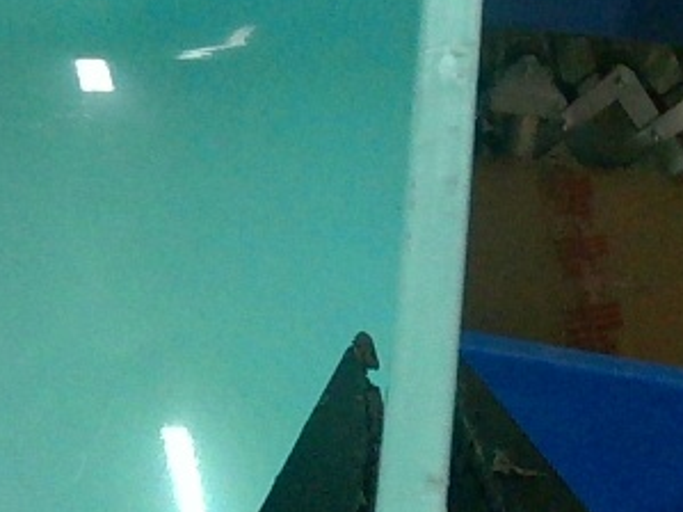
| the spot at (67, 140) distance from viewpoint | 0.176 metres |
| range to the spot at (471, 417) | 0.087 metres |
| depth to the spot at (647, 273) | 1.015 metres |
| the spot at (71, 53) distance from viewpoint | 0.180 metres |
